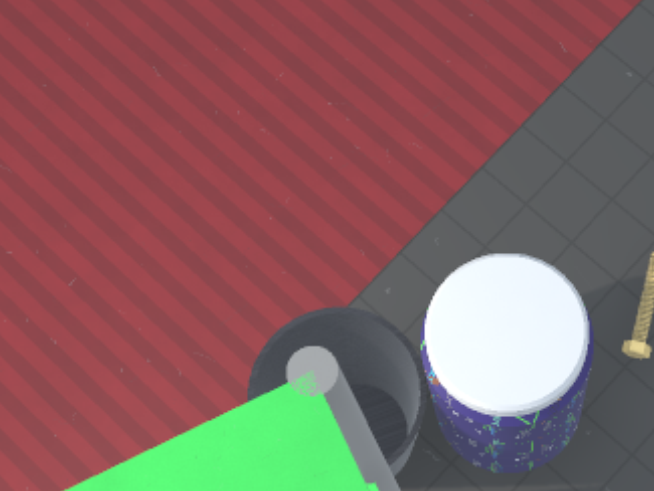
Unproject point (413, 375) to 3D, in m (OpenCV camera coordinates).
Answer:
(0.040, 0.061, 0.685)

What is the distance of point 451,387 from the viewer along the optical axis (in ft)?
2.020

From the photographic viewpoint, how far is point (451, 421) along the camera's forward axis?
0.669 m

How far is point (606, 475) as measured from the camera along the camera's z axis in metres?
0.742

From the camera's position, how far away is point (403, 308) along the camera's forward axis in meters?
0.782

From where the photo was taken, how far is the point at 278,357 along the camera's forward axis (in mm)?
694

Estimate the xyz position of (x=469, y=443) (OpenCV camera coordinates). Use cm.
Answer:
(6.7, 9.4, 69.2)

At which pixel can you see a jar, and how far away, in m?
(508, 361), 0.615 m

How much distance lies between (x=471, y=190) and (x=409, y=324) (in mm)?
82

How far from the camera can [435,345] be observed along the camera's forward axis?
621 millimetres

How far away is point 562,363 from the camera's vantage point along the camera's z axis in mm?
612

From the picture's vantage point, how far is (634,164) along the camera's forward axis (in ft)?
2.596

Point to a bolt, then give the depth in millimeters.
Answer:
(644, 310), 756 millimeters
